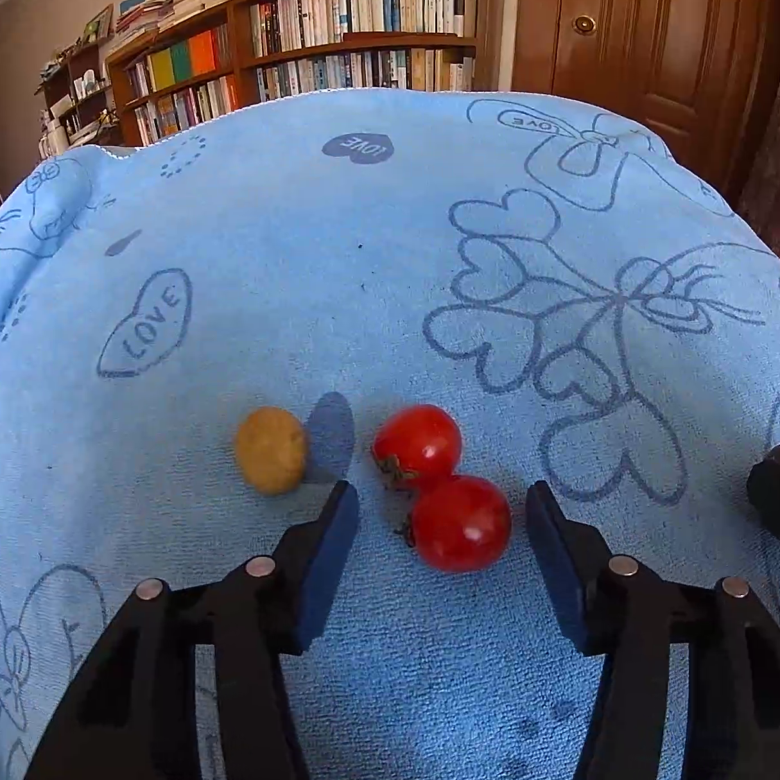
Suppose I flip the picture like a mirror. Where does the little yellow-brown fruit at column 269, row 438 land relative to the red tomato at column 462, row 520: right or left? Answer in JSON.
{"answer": "right"}
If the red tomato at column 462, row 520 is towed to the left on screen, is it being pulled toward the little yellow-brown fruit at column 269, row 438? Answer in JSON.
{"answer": "yes"}
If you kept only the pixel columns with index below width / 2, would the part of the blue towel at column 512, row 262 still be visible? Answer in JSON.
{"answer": "no"}
